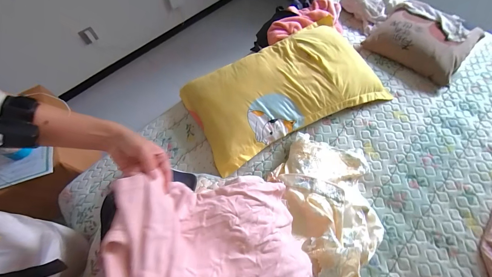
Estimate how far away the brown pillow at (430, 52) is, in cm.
92.0
